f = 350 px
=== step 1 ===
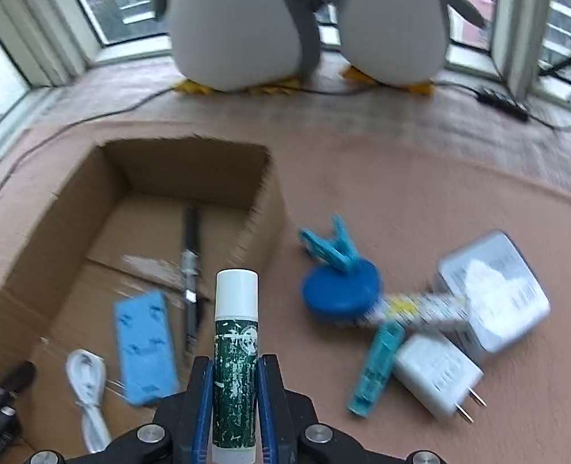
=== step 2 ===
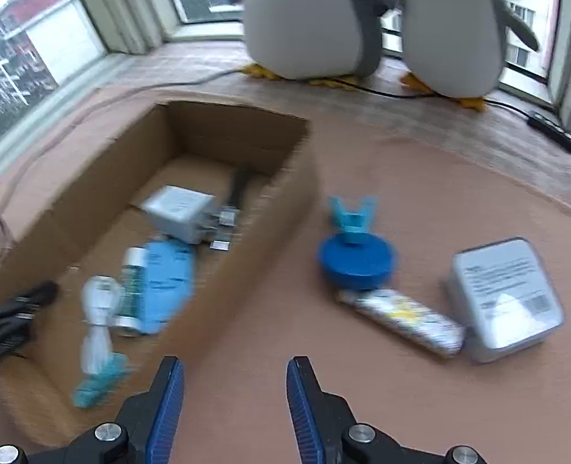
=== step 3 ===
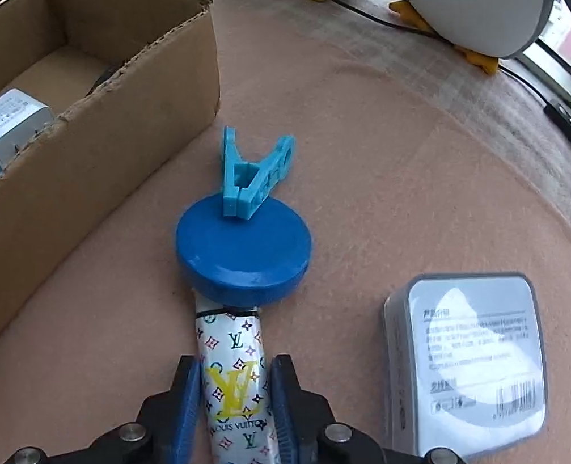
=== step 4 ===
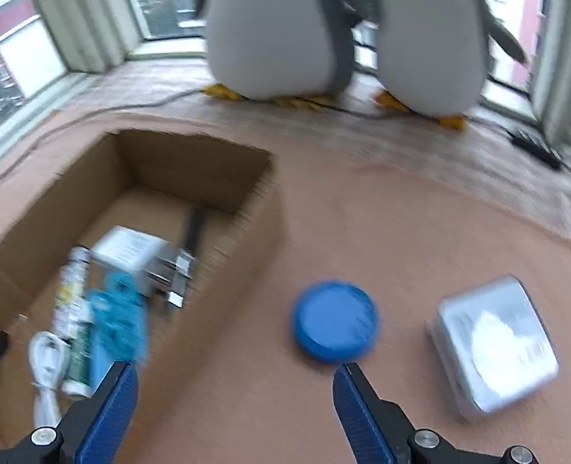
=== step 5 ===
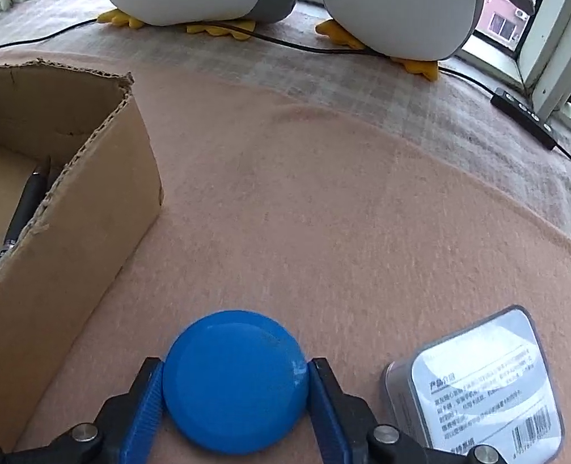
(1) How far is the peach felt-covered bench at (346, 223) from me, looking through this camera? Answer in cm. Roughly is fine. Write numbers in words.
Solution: Sixteen centimetres.
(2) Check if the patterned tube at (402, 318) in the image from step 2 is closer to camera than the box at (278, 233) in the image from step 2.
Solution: Yep.
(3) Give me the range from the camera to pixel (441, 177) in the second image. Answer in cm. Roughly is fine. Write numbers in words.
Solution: Twenty-eight centimetres.
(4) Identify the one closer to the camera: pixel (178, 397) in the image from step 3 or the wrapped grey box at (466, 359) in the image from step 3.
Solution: Pixel (178, 397) in the image from step 3.
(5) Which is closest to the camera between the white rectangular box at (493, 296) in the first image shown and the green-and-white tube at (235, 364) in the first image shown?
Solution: The green-and-white tube.
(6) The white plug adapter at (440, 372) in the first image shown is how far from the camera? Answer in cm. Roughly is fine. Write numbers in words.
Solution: Seventeen centimetres.
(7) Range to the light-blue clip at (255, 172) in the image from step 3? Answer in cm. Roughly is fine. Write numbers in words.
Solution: Thirteen centimetres.
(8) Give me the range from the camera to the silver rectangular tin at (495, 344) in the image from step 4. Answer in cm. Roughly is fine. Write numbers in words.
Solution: Sixteen centimetres.
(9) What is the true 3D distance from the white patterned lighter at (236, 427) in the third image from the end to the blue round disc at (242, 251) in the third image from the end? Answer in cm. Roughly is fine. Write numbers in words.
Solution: Six centimetres.
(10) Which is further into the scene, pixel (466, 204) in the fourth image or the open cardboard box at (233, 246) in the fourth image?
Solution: Pixel (466, 204) in the fourth image.
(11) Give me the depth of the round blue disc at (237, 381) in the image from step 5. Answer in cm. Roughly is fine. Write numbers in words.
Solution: Ten centimetres.
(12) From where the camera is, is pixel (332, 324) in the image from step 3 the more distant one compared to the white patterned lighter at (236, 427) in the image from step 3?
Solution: Yep.
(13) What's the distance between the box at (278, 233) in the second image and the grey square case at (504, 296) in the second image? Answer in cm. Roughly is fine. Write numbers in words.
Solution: Fifteen centimetres.
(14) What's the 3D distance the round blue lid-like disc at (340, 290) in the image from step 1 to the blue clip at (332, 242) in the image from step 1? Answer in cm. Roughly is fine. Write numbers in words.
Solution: Three centimetres.
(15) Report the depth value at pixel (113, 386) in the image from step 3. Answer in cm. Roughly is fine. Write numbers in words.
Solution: Eleven centimetres.
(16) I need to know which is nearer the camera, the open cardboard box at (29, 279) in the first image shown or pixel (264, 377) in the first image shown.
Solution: Pixel (264, 377) in the first image shown.
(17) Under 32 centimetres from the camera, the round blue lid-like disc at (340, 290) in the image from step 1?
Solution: Yep.
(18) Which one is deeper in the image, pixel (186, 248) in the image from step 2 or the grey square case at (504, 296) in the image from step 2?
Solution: Pixel (186, 248) in the image from step 2.
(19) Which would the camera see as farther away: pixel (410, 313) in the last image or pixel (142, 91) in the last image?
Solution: Pixel (142, 91) in the last image.
